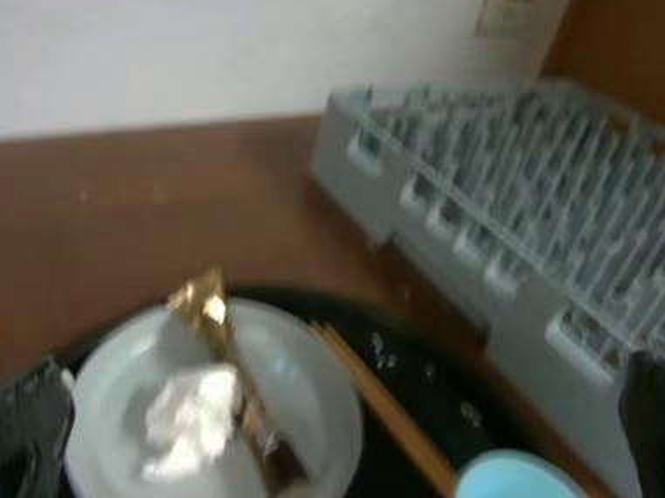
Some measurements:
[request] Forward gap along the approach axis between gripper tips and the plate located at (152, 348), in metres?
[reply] 0.240 m
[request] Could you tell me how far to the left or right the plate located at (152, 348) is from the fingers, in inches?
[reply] left by 5.6 in
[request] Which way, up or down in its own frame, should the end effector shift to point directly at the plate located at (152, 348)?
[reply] down
